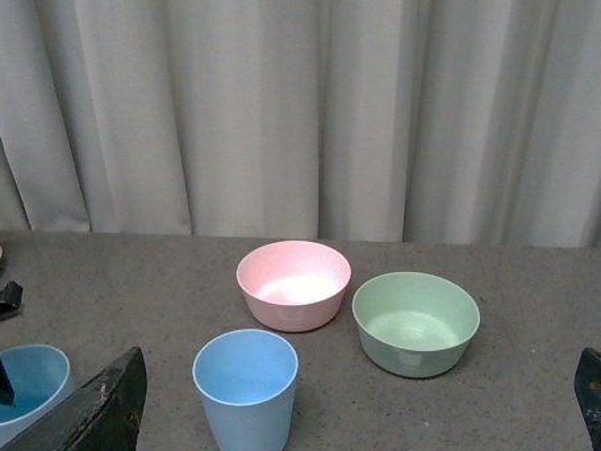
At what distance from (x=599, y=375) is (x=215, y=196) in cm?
62.2

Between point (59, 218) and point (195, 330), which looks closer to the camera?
point (195, 330)

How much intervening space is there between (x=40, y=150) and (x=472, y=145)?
0.53 m

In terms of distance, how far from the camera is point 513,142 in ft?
2.16

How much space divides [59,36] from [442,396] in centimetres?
55.9

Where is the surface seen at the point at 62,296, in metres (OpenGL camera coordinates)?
(-0.268, -0.080, -0.588)

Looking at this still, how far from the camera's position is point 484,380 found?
0.47 m

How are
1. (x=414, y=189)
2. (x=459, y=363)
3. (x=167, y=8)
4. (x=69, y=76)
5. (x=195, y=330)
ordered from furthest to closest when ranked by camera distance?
1. (x=414, y=189)
2. (x=69, y=76)
3. (x=167, y=8)
4. (x=195, y=330)
5. (x=459, y=363)

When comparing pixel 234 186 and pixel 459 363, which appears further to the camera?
pixel 234 186

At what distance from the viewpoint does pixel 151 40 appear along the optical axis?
22.60 inches

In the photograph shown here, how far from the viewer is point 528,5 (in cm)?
56.1

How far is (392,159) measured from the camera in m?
0.64

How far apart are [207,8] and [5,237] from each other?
0.41 metres

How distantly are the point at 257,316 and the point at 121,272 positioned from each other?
199 millimetres

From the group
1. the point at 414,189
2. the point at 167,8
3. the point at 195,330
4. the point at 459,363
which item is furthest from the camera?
the point at 414,189

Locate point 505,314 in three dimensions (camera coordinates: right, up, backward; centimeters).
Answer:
(21.9, -9.6, -55.1)

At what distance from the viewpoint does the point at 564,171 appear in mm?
653

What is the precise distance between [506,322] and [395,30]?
33.0 centimetres

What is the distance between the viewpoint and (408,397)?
0.45 meters

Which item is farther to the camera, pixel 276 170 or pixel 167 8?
pixel 276 170

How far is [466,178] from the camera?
659mm

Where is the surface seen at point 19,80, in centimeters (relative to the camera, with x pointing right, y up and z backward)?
(-31.4, 16.1, -59.1)

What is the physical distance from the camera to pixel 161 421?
0.43 meters
